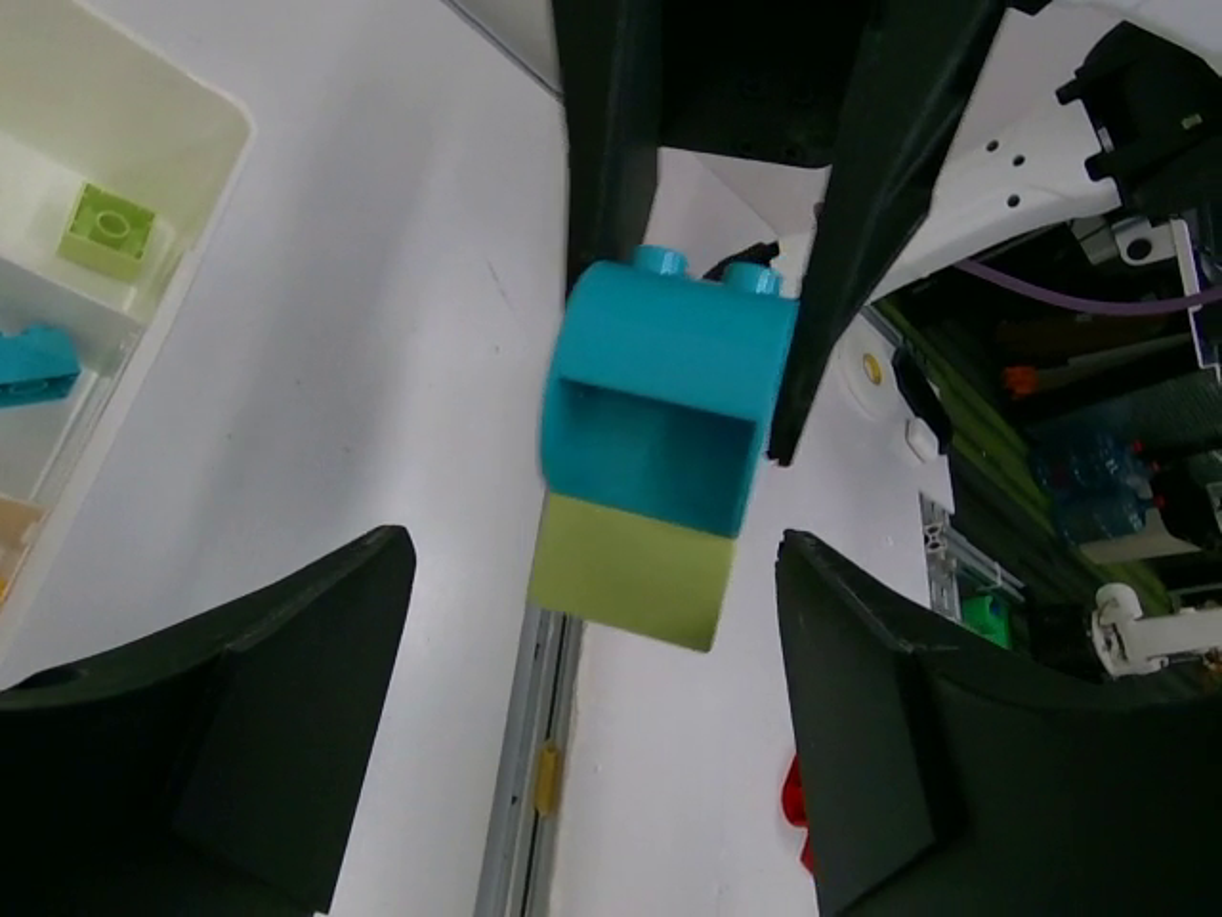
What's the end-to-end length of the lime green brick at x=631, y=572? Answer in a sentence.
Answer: At full length, the lime green brick at x=631, y=572 measures close to 0.030 meters.
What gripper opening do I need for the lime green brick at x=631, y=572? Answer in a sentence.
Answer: In reality, the lime green brick at x=631, y=572 is 0.018 meters wide.
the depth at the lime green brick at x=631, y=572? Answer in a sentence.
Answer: The depth at the lime green brick at x=631, y=572 is 0.117 meters.
